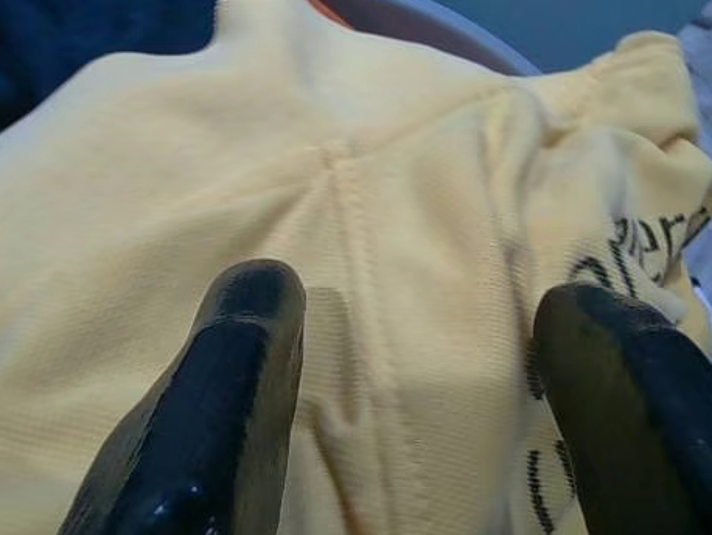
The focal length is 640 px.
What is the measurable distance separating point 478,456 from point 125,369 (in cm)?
6.1

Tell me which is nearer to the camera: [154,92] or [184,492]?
[184,492]

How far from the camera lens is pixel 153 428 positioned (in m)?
0.064

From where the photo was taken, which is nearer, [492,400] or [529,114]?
[492,400]

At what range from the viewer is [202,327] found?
0.257 feet

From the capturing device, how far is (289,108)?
0.487ft

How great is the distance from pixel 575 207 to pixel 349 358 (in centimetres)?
6.8

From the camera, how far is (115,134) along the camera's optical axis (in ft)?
0.459

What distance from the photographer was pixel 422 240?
0.122 meters

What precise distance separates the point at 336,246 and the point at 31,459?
6.1 centimetres

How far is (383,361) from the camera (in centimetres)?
10.7

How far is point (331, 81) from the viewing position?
0.160 metres

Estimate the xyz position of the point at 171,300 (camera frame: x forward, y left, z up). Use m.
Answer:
(0.114, 0.033, -0.006)

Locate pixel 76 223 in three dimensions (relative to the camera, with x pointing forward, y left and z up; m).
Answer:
(0.125, 0.055, 0.009)

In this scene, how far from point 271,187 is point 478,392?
5.7 centimetres

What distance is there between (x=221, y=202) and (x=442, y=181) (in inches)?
1.76

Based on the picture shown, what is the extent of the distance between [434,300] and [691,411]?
54 mm

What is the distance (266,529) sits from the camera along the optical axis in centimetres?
7.3

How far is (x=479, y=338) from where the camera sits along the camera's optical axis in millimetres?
111

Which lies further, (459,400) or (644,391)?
(459,400)

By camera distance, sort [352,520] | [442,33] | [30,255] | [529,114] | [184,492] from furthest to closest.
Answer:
[442,33], [529,114], [30,255], [352,520], [184,492]

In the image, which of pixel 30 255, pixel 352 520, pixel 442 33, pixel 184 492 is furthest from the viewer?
pixel 442 33

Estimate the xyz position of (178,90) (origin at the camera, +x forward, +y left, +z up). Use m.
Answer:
(0.148, 0.041, 0.041)
